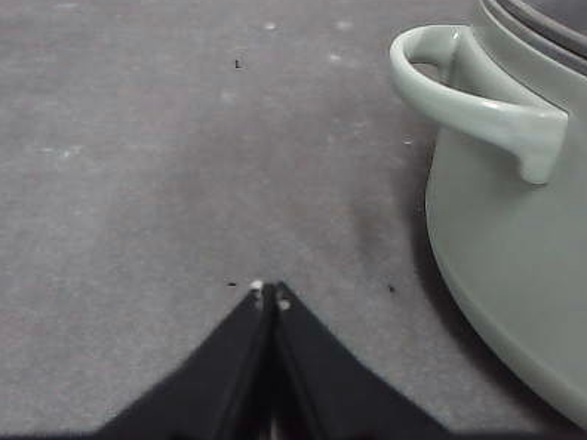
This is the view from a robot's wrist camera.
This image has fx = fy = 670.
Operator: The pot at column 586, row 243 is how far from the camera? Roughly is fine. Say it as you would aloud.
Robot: twenty-one centimetres
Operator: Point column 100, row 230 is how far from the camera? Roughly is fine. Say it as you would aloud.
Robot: thirty-four centimetres
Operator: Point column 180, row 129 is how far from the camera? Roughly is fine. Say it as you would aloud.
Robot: forty-two centimetres
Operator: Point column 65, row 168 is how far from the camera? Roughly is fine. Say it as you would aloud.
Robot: thirty-eight centimetres
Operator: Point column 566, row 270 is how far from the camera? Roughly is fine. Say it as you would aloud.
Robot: twenty-two centimetres
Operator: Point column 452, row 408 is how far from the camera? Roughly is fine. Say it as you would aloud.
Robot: twenty-six centimetres
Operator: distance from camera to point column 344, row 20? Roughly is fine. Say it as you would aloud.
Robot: fifty-eight centimetres
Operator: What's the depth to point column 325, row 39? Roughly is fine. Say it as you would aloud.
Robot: fifty-five centimetres
